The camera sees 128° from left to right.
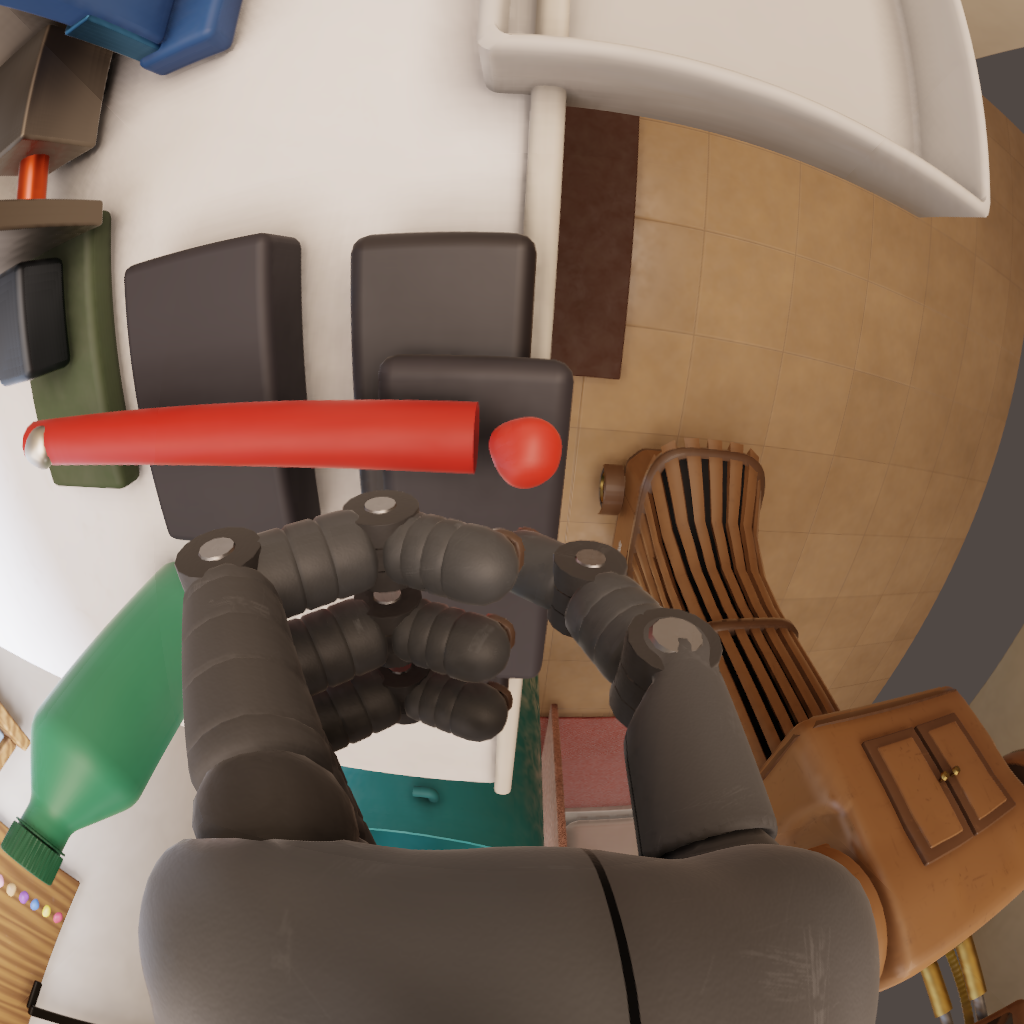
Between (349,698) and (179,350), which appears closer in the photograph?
(349,698)

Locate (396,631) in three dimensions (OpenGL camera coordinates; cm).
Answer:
(-2.5, -2.6, -9.6)

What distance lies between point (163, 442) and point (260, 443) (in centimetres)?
5.9

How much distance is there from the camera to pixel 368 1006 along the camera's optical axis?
0.015 meters

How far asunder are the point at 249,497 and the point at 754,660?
79.1 cm

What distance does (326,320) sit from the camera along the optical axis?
25.4 centimetres

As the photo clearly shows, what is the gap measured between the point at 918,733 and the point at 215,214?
2.696ft

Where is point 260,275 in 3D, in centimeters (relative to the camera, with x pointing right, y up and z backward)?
(-13.5, 12.7, -19.6)

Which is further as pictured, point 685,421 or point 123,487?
point 685,421

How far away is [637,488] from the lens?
1098 mm

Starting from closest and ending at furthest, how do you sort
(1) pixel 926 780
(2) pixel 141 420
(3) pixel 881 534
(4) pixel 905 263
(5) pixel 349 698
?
(5) pixel 349 698 → (2) pixel 141 420 → (1) pixel 926 780 → (4) pixel 905 263 → (3) pixel 881 534

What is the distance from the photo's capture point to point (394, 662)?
0.101 metres

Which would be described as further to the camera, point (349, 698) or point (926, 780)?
point (926, 780)

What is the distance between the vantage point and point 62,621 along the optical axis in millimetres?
404

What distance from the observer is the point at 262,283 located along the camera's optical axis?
199 mm

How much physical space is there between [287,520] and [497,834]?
0.859 meters

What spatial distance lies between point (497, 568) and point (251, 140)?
322 millimetres

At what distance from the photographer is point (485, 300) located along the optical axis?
196 mm

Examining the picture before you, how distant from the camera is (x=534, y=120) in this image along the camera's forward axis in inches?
7.39

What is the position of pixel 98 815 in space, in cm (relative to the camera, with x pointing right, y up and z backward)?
(-27.6, -20.2, -16.4)

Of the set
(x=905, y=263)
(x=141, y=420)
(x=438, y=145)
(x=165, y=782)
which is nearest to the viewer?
(x=141, y=420)

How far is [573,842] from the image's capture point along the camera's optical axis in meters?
2.082

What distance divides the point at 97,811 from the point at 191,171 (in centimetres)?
43.7
